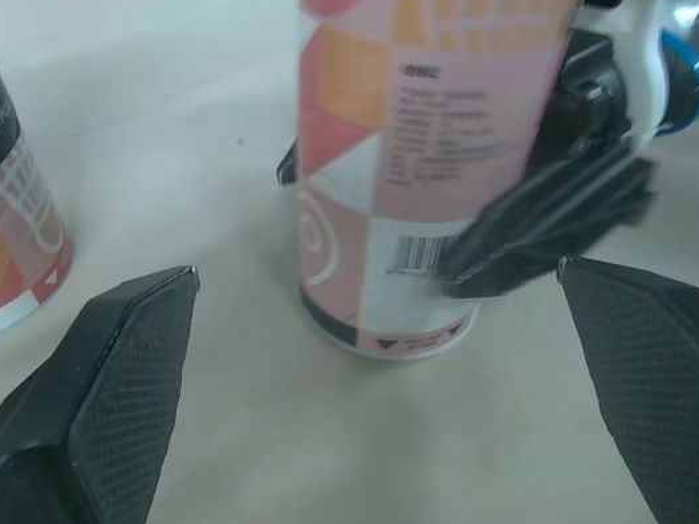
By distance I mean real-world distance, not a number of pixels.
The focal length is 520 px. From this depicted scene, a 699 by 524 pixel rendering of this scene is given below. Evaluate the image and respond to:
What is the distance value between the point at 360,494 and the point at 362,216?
73 millimetres

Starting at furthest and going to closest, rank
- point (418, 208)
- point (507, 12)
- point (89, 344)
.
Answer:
point (418, 208), point (507, 12), point (89, 344)

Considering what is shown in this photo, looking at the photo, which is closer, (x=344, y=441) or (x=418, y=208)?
(x=418, y=208)

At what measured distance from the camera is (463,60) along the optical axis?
0.325 feet

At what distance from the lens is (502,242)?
0.413ft

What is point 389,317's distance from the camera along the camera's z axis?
0.490 ft

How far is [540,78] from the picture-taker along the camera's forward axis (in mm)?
108

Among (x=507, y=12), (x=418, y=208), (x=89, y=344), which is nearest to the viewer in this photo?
(x=89, y=344)

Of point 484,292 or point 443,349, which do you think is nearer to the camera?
point 484,292

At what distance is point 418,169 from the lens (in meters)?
0.116

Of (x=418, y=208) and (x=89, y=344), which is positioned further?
(x=418, y=208)

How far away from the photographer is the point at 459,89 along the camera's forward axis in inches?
4.06

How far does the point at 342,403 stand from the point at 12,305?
0.379 feet

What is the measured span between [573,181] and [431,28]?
5.7 cm

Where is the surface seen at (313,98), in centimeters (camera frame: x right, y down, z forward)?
(-0.8, -3.7, 11.7)

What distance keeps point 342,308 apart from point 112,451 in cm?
9.4

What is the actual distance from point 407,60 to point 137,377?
7.4cm

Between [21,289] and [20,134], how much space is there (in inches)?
2.01

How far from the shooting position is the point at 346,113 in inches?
4.41

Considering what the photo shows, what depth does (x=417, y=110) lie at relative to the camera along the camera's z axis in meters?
0.107

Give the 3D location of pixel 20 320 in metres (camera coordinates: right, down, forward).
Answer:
(-0.115, 0.020, 0.179)

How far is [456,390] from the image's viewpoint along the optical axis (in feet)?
0.542

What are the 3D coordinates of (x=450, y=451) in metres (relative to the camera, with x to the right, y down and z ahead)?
(0.029, 0.054, 0.149)
